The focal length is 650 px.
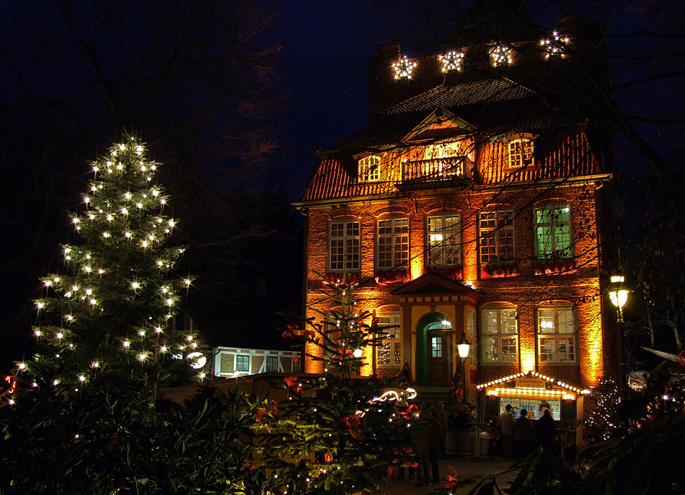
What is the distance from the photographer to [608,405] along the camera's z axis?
13.4 m

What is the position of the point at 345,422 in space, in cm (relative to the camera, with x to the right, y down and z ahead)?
(3, 179, 665)

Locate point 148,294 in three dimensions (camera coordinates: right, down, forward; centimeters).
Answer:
(-449, 108, 1505)

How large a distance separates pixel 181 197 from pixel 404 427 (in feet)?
49.8

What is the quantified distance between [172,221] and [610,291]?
35.5ft

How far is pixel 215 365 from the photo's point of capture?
99.7 feet

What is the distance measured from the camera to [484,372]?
23.8 meters

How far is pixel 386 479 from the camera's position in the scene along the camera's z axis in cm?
1361

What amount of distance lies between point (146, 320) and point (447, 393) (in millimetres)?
11338

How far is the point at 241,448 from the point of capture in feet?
14.5

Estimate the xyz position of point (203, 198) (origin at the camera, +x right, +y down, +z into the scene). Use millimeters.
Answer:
(-4418, -1549, 20672)

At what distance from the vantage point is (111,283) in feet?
47.9

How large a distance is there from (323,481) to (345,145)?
11.4 ft

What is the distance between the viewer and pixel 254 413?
388 cm

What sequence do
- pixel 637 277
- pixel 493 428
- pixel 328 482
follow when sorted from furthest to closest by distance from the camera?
pixel 493 428 → pixel 637 277 → pixel 328 482

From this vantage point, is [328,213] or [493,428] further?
[328,213]

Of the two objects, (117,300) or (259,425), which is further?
(117,300)

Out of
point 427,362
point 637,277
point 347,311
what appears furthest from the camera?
point 427,362

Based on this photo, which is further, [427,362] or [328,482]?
[427,362]

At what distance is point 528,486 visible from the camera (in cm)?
209

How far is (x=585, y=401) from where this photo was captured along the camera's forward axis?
71.5 feet

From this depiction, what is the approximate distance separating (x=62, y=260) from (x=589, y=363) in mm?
18846

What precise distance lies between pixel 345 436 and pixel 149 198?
10246 millimetres
